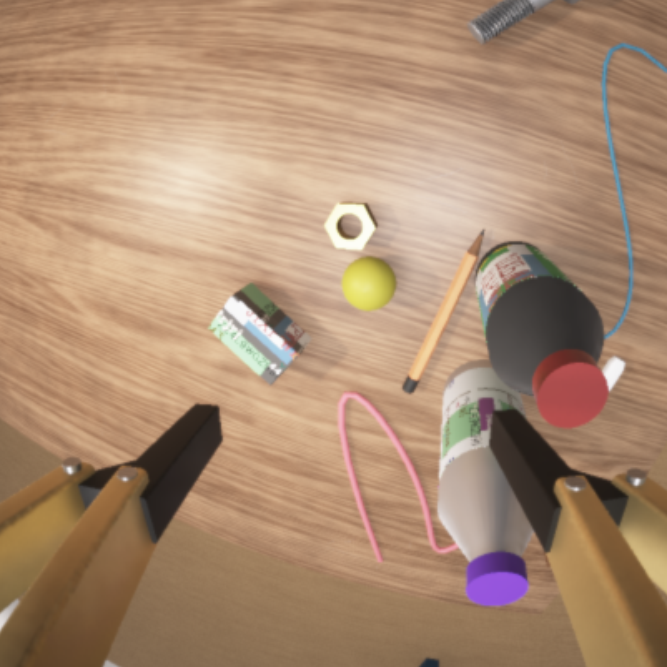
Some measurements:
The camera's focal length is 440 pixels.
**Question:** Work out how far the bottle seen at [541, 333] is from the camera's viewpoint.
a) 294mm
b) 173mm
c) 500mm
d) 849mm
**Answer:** b)

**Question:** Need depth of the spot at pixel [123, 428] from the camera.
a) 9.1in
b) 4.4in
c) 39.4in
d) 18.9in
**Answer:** d)

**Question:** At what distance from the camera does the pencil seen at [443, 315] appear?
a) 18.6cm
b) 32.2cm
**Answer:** b)

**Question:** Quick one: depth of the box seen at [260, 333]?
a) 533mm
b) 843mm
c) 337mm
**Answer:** c)

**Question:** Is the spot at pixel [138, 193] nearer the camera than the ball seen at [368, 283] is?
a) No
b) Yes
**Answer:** a)

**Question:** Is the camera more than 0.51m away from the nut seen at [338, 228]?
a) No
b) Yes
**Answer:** a)

